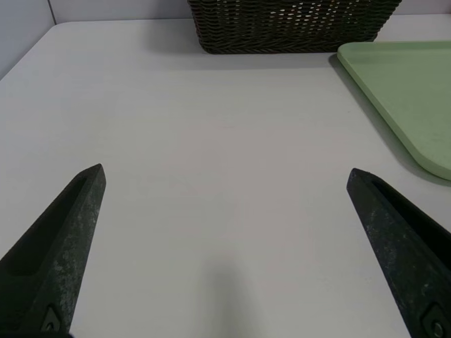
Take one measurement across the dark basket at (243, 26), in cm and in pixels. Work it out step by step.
Actual size ≈ 24.0 cm
Edge pixels: (196, 26), (381, 26)
Apparent size = 381 - 196 = 185 px
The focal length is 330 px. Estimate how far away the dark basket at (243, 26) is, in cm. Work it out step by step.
Depth = focal length * actual size / apparent size = 330 * 24.0 / 185 = 42.8 cm
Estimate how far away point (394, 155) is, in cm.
27.7
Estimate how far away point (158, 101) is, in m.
0.357
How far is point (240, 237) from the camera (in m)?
0.219
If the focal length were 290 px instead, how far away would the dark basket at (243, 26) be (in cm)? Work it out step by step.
Depth = focal length * actual size / apparent size = 290 * 24.0 / 185 = 37.6 cm
